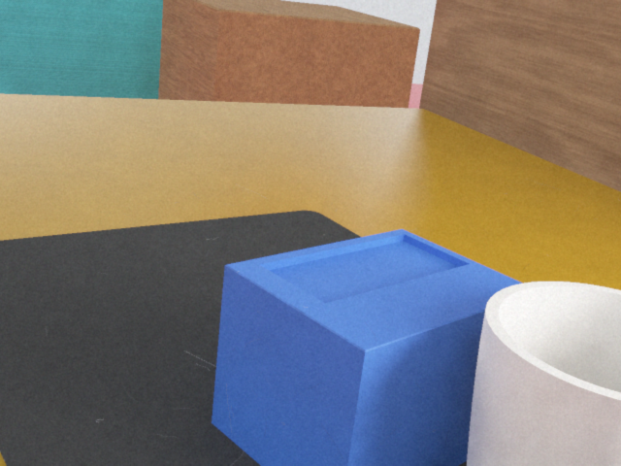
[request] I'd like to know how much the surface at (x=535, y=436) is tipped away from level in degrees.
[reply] 86
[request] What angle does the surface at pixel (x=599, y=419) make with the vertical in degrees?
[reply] 2
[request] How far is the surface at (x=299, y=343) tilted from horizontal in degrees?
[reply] 90
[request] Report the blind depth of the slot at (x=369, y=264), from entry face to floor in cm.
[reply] 0.4
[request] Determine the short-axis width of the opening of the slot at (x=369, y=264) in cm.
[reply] 4.3
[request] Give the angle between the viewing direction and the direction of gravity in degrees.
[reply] 70
